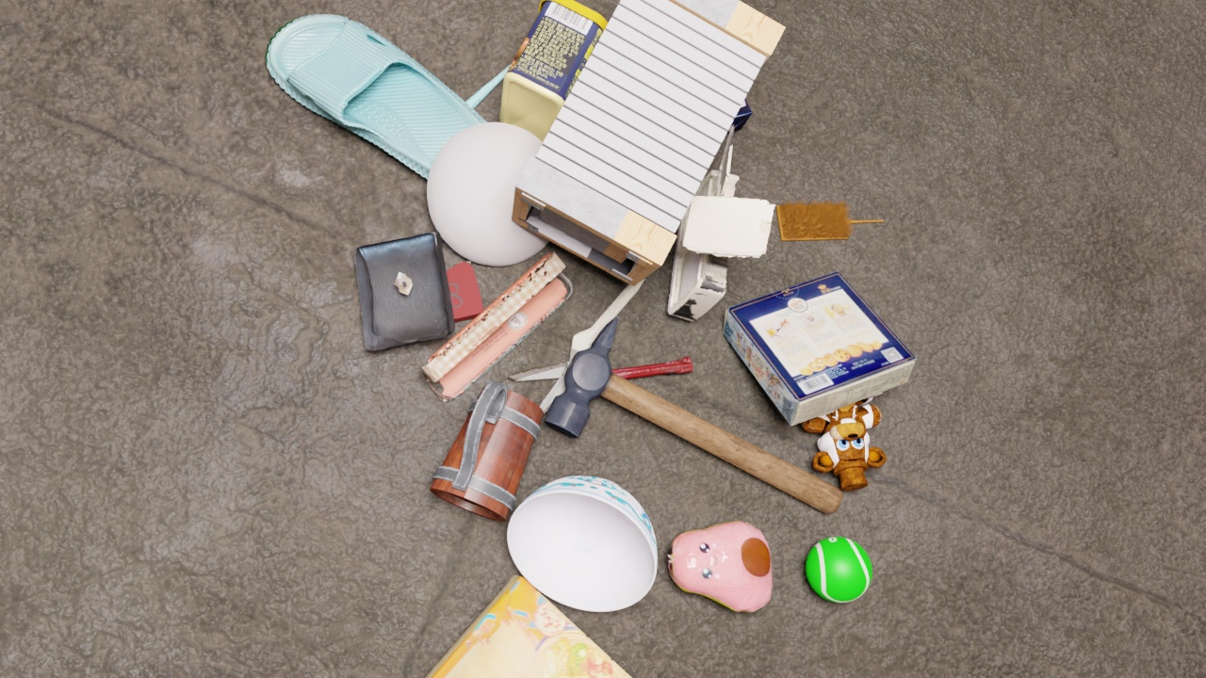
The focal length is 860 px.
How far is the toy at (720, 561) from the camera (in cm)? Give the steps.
Opposite edges: (667, 564), (771, 564)
Real size across the view ~ 10.4 cm
Size in the image = 771 - 667 = 104 px
Distance = focal length * real size / size in the image = 860 * 10.4 / 104 = 86.0 cm
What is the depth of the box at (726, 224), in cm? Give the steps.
Opposite edges: (732, 127), (672, 316)
Real size across the view ~ 20.1 cm
Size in the image = sqrt((732 - 672)**2 + (316 - 127)**2) = 198 px
Distance = focal length * real size / size in the image = 860 * 20.1 / 198 = 87.3 cm
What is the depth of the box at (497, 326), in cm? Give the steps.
Opposite edges: (430, 386), (564, 266)
Real size across the view ~ 18.4 cm
Size in the image = sqrt((564 - 430)**2 + (386 - 266)**2) = 180 px
Distance = focal length * real size / size in the image = 860 * 18.4 / 180 = 87.9 cm
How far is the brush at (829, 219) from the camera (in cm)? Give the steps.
Opposite edges: (777, 223), (884, 221)
Real size across the view ~ 12.4 cm
Size in the image = sqrt((884 - 777)**2 + (223 - 221)**2) = 107 px
Distance = focal length * real size / size in the image = 860 * 12.4 / 107 = 99.7 cm
